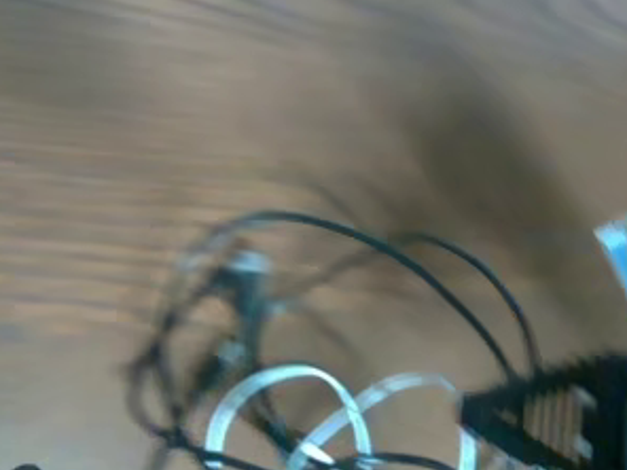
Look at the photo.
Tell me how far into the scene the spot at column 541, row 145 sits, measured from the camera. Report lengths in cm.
The spot at column 541, row 145 sits about 59.7 centimetres away.
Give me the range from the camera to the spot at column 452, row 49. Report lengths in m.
0.568 metres.
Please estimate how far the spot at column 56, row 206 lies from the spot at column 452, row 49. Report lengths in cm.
They're about 34.4 centimetres apart.
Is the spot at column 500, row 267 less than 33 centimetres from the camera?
No.
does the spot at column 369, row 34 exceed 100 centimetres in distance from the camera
No.
